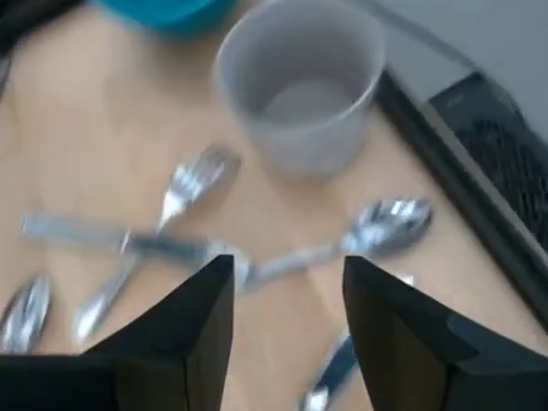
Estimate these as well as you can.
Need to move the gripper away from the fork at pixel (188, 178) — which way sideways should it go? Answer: Right
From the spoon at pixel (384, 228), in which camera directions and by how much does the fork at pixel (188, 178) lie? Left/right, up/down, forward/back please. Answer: 14.0 cm left, 3.6 cm up, 4.4 cm forward
